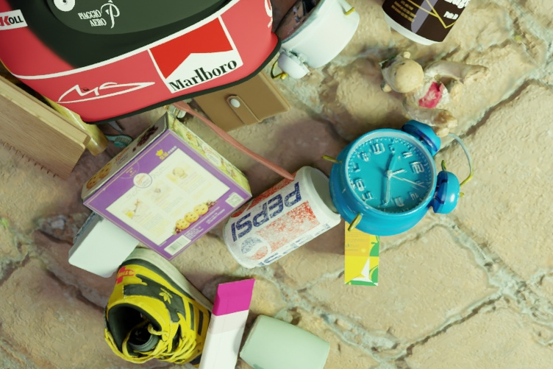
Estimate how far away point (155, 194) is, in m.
0.79
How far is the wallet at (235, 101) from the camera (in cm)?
76.1
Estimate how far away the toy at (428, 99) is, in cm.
72.2
